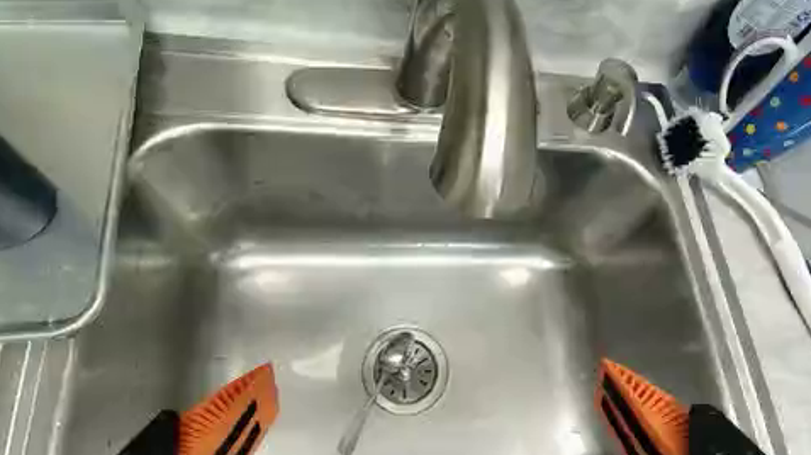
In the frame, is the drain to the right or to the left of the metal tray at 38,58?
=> right
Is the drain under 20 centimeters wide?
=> yes
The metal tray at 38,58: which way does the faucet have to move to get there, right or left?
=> left
